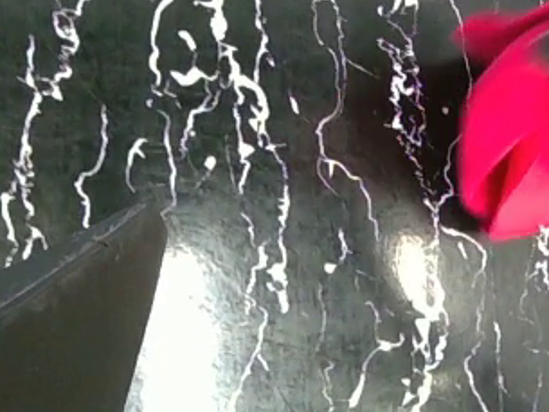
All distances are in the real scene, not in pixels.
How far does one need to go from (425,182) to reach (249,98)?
0.12m

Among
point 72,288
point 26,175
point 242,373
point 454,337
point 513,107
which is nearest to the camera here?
point 72,288

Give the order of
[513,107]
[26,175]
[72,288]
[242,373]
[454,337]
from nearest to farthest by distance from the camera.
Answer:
[72,288], [513,107], [26,175], [242,373], [454,337]

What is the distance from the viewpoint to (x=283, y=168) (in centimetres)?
39.9

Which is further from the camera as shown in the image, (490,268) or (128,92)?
(490,268)

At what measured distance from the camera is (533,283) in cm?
45.0

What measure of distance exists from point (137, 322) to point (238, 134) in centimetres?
25.6

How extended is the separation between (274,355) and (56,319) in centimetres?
29.4

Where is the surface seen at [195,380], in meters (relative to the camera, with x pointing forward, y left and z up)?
(0.379, 0.039, -0.089)

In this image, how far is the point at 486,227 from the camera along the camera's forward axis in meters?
0.42

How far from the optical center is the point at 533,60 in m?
0.29

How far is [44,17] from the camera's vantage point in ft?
1.19

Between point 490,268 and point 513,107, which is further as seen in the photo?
point 490,268

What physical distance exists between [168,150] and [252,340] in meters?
0.11

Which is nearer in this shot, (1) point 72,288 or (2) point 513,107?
(1) point 72,288

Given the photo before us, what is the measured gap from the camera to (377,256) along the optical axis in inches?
16.33

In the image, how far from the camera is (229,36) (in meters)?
0.39

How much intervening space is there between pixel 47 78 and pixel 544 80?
242 millimetres

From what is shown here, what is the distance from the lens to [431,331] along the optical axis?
1.392 ft

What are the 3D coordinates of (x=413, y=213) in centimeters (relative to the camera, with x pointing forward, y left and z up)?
(42.4, -8.5, -0.4)

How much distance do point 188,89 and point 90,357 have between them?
278mm

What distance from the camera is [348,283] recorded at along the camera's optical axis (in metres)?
0.41

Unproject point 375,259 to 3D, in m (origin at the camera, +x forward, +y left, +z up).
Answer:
(0.414, -0.060, -0.031)
